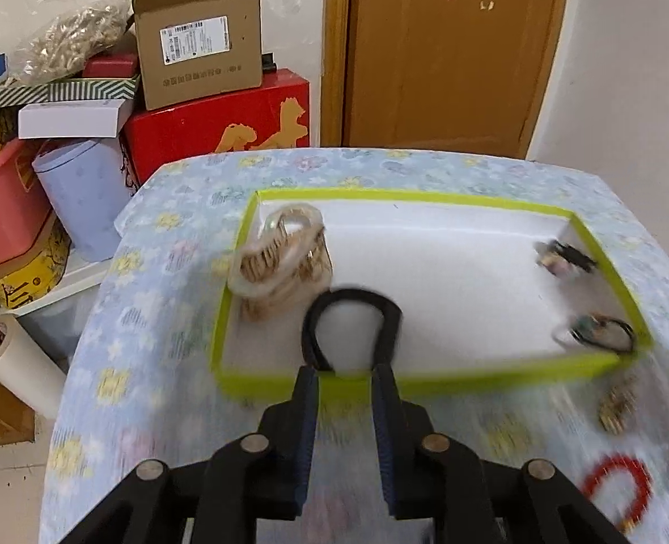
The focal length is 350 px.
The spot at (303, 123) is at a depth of 73.6 centimeters.
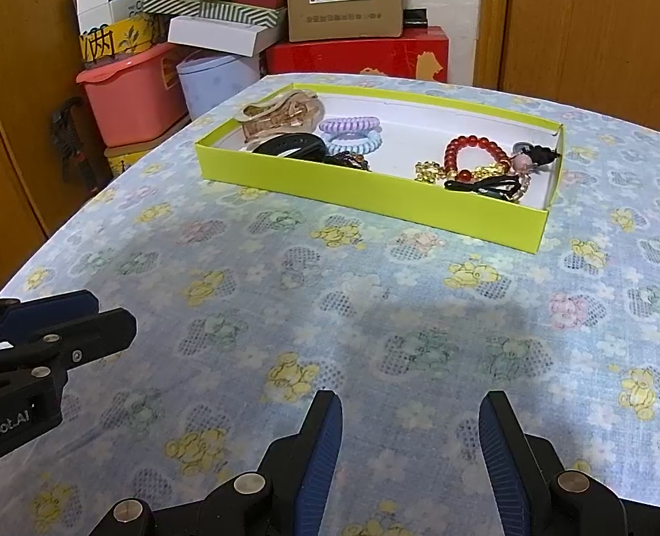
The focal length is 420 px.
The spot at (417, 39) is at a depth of 79.0 centimeters.
